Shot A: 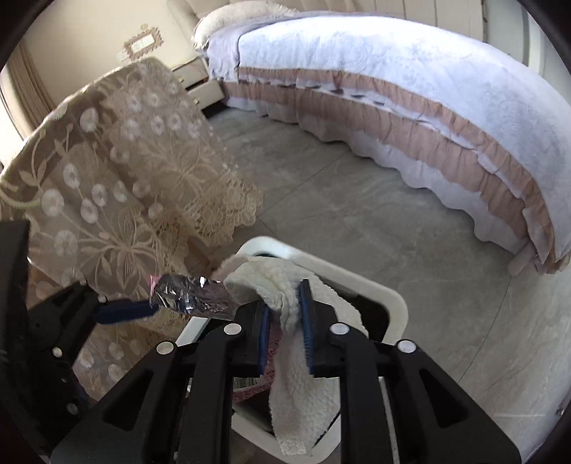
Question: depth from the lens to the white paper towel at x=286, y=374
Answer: 9.4 cm

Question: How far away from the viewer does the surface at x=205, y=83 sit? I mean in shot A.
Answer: 105.3 cm

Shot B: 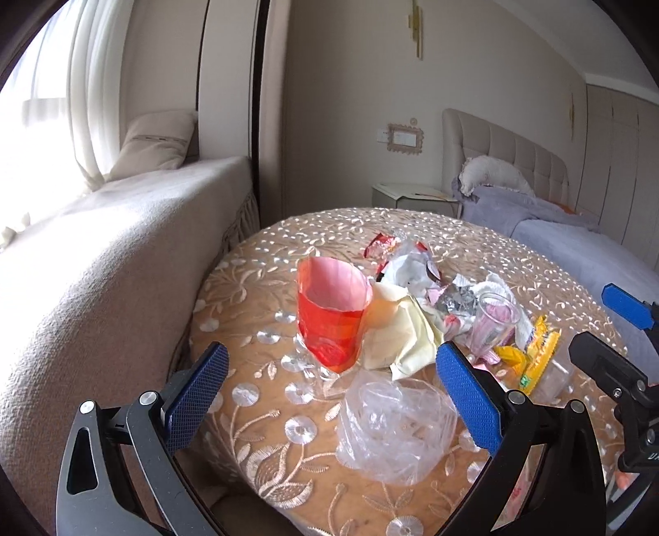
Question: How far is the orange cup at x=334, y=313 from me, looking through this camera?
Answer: 14.1 cm

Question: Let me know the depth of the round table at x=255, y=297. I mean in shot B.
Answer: 31.1 cm

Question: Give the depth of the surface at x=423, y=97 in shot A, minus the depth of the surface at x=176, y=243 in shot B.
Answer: 8.8 cm

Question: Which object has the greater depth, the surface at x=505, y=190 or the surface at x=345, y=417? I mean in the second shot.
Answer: the surface at x=505, y=190

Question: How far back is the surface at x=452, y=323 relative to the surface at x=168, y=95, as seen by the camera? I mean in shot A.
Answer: 15.5 cm

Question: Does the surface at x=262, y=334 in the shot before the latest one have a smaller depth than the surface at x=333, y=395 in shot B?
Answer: yep

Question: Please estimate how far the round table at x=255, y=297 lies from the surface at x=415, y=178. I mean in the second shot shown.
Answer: 166.9 cm

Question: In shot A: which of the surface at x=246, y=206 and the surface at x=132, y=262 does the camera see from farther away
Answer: the surface at x=246, y=206

